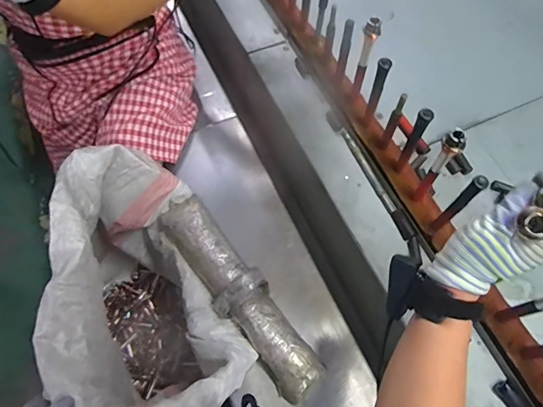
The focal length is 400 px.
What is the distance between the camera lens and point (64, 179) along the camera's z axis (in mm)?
637

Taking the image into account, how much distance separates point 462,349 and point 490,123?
1.703 ft

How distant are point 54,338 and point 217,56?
2.524ft

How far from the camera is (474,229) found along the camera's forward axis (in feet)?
1.25

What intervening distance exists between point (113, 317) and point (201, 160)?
58.3 centimetres

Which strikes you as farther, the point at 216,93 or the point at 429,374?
the point at 216,93

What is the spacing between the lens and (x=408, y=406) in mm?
398

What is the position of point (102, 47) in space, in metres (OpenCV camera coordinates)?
(-0.326, -0.300, 0.777)

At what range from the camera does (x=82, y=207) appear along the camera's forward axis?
2.353ft

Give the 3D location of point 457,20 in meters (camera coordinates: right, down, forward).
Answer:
(0.505, -0.498, 1.082)

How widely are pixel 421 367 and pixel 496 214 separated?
168 millimetres

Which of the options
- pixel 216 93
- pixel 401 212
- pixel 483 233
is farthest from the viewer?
pixel 216 93

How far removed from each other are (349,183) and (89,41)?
0.58 m

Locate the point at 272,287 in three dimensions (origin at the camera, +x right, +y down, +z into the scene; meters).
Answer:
(0.002, 0.171, 0.823)

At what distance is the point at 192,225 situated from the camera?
0.79m

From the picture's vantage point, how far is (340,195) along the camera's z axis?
2.177 ft

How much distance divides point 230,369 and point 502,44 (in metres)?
1.02

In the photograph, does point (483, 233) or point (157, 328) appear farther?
point (157, 328)

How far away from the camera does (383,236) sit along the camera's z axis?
0.64 metres

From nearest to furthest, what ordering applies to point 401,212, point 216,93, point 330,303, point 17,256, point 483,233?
point 483,233
point 401,212
point 330,303
point 216,93
point 17,256

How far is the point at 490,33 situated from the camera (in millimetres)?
1044

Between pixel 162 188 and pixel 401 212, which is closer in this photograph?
pixel 401 212

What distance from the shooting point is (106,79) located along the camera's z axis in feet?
2.68
